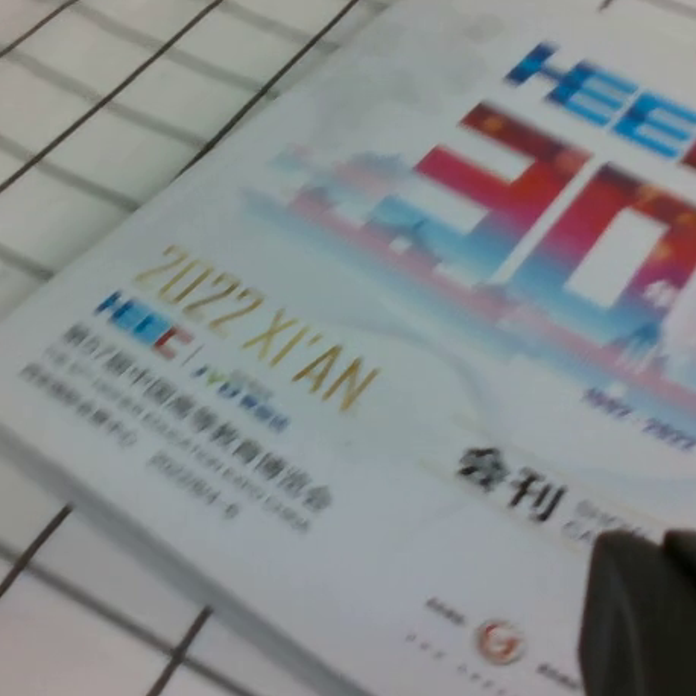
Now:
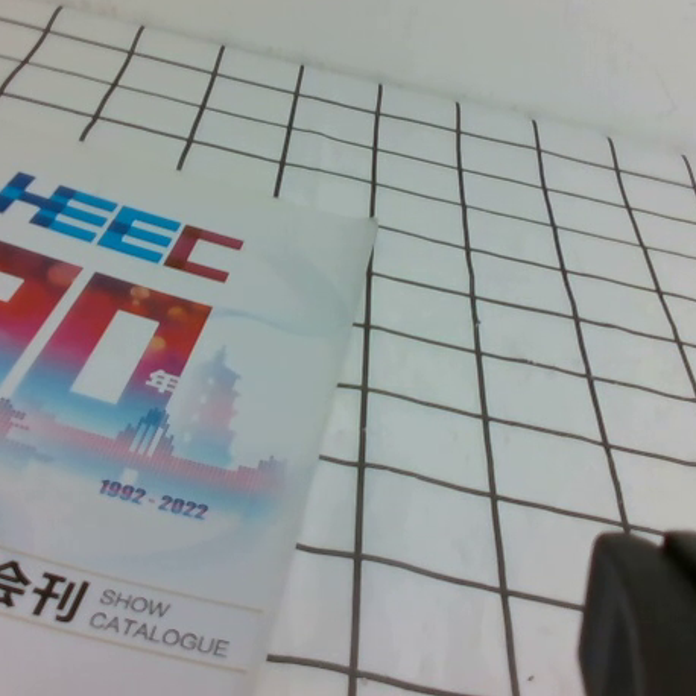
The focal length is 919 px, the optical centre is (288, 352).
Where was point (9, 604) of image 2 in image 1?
[487, 490]
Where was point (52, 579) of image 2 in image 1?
[530, 476]
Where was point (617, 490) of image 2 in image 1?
out of view
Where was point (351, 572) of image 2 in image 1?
out of view
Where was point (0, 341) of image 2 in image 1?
[502, 223]
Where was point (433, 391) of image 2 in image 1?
out of view
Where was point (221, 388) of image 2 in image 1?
out of view
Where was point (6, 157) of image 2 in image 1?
[530, 24]
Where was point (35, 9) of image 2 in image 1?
out of view
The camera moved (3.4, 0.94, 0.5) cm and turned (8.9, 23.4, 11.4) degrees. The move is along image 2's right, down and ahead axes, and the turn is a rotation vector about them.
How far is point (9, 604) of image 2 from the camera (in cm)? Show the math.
In image 1: (487, 490)
Lens distortion: small
Without the rotation = (487, 490) rotated by (-8.9, -23.4, -11.4) degrees = (147, 634)
Disparity in x = 147 - 9 = 138 px
Pixels from centre = 147 - 288 = -141 px
Depth = (focal length * move right - pixels from centre * move ahead) / disparity = (919 * 3.4 - (-141) * 0.5) / 138 = (3124.6 - (-70.5)) / 138 = 3195.1 / 138 = 23.2 cm
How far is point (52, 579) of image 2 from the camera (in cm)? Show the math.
In image 1: (530, 476)
Lens distortion: small
Without the rotation = (530, 476) rotated by (-8.9, -23.4, -11.4) degrees = (186, 608)
Disparity in x = 186 - 52 = 134 px
Pixels from centre = 186 - 288 = -102 px
Depth = (focal length * move right - pixels from centre * move ahead) / disparity = (919 * 3.4 - (-102) * 0.5) / 134 = (3124.6 - (-51)) / 134 = 3175.6 / 134 = 23.7 cm
